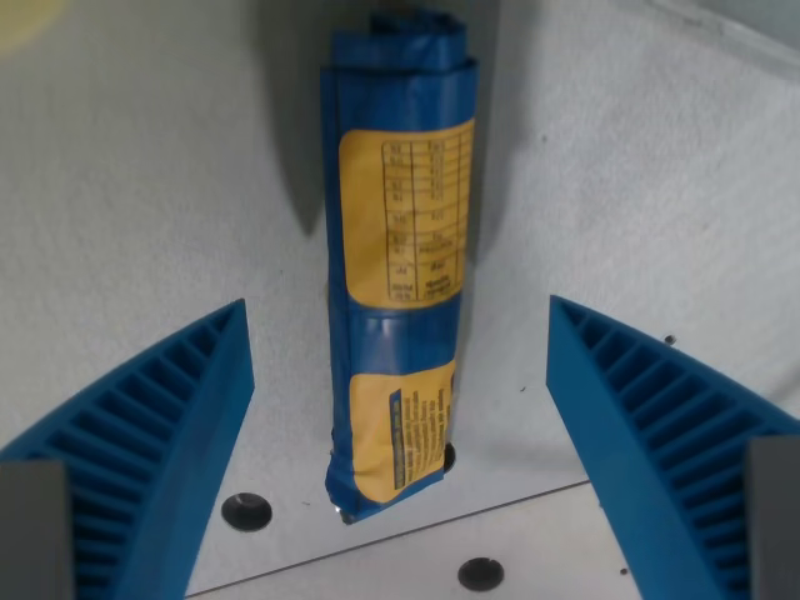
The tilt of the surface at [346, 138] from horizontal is 44 degrees.
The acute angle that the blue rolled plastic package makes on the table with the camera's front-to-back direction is 4 degrees.
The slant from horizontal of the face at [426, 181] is 5 degrees.
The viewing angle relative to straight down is 28 degrees.
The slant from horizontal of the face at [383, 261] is 18 degrees.
